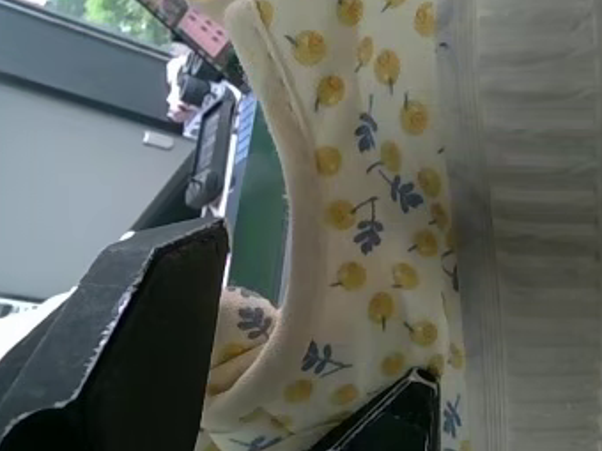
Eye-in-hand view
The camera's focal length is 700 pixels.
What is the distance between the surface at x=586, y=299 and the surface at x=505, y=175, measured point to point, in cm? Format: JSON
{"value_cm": 2.0}

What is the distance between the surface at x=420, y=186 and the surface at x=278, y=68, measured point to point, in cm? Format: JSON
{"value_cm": 2.9}

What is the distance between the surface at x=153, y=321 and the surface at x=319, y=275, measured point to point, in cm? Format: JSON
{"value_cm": 5.2}

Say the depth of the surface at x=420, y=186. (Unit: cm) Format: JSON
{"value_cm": 11.2}

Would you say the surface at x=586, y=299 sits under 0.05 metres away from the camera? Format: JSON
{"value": false}

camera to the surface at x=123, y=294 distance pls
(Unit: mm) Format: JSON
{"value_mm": 70}

